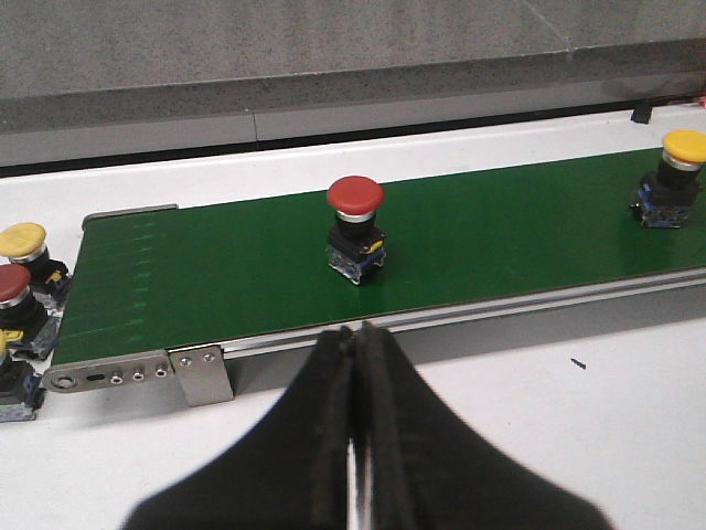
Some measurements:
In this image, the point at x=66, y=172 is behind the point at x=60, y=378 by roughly 0.26 m.
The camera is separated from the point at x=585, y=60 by 0.65 m.
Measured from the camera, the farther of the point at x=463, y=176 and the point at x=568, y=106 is the point at x=568, y=106.
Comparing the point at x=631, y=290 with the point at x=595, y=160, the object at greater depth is the point at x=595, y=160.
